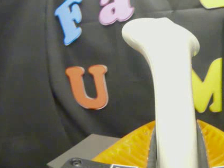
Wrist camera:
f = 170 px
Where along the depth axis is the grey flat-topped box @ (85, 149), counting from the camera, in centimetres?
Around 62.4 centimetres

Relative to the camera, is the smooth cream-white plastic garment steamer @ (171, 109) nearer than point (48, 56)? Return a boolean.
True

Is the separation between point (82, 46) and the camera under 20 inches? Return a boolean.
False

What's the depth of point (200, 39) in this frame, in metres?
Around 0.687 metres

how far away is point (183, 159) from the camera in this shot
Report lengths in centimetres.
Around 9.8 centimetres

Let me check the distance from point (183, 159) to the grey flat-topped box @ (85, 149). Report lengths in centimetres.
Around 59.9 centimetres

